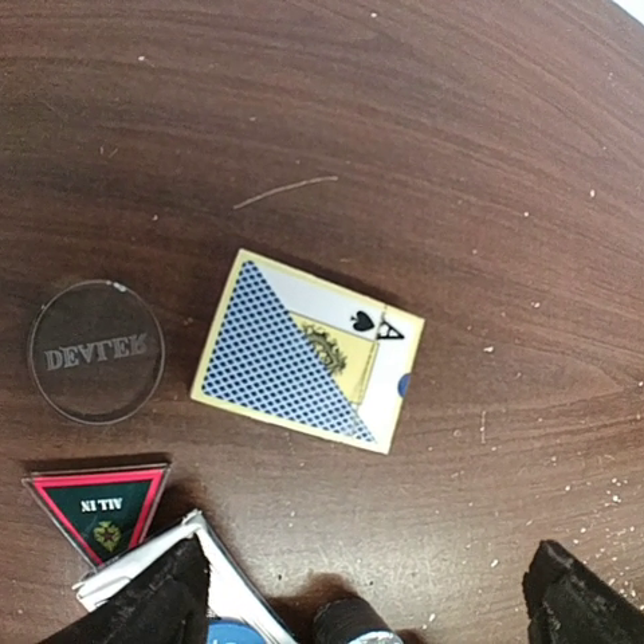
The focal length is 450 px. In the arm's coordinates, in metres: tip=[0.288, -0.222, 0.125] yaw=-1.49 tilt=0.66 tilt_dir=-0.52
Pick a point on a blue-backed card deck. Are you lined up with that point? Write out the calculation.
Blue-backed card deck: pixel (305, 354)
Where the gripper would land if lowered vertically: (267, 474)
Offset right in the image ≈ 0.011 m
Offset up in the image ≈ 0.054 m
Image right, in the arm's axes = (cos(yaw), sin(yaw)) = (cos(-1.49), sin(-1.49)) = (0.081, -0.997)
Image up, in the arm's axes = (-sin(yaw), cos(yaw)) = (0.997, 0.081)
Move = offset right × image right + offset up × image up = 0.011 × (0.081, -0.997) + 0.054 × (0.997, 0.081) = (0.055, -0.007) m
New position = tip + move = (0.288, -0.222) + (0.055, -0.007) = (0.343, -0.229) m
Distance to move = √(0.055² + (-0.007)²) = 0.055 m
Lined up (within 0.02 m)? 0.055 ≥ 0.02, so no
